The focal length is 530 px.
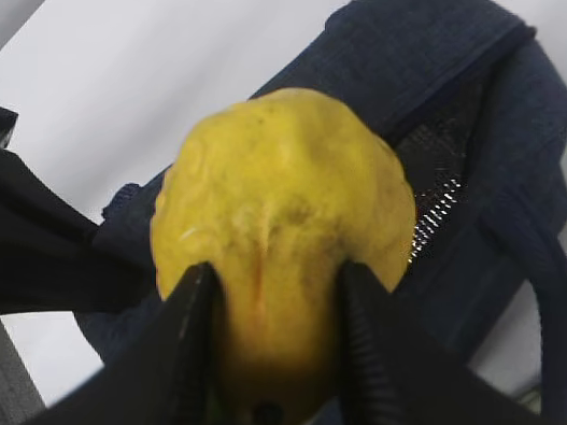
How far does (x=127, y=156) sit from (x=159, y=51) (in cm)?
11.3

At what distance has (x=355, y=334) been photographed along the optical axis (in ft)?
0.311

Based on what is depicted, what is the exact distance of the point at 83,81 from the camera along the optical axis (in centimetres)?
54.7

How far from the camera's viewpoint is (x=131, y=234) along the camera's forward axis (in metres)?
0.202

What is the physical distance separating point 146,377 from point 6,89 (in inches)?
24.37

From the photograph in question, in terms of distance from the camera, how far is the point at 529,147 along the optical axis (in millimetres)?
196

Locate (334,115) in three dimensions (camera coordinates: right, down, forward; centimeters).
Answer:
(1.2, -2.3, 12.4)

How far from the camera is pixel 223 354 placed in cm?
10.2

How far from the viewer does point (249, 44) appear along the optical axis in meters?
0.472

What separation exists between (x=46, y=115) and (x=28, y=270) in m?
0.405

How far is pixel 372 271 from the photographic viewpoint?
0.369 ft

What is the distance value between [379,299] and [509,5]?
0.360 m

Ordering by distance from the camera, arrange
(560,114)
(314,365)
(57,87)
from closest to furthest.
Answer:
1. (314,365)
2. (560,114)
3. (57,87)

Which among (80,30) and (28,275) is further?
(80,30)

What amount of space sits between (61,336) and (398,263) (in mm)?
393

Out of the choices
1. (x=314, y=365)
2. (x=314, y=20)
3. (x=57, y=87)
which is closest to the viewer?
(x=314, y=365)

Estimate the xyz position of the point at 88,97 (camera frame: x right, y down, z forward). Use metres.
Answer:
(-0.199, -0.118, 0.536)

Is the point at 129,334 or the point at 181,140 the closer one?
the point at 129,334

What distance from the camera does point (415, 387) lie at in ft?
0.241

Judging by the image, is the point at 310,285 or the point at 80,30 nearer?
the point at 310,285

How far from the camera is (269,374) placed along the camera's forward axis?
0.325 ft

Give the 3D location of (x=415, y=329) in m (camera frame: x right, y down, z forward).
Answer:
(0.022, 0.020, 0.090)

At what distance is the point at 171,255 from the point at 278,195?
2.8cm
